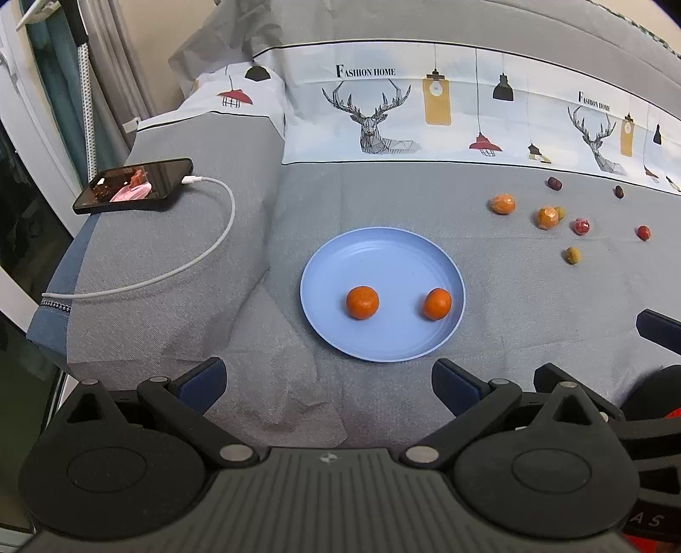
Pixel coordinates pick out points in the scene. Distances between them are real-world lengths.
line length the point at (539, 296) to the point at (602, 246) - 21.7 cm.
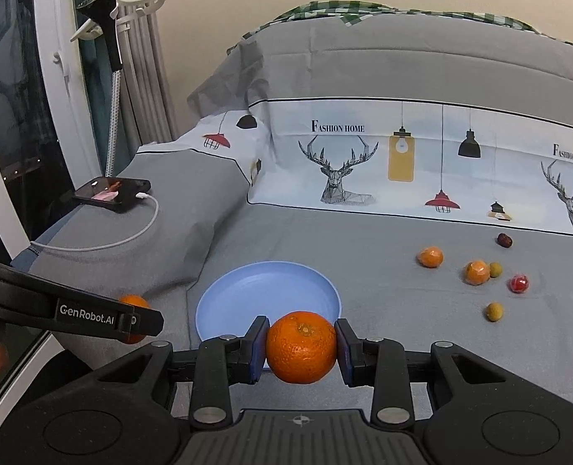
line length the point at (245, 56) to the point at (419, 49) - 45.3 cm.
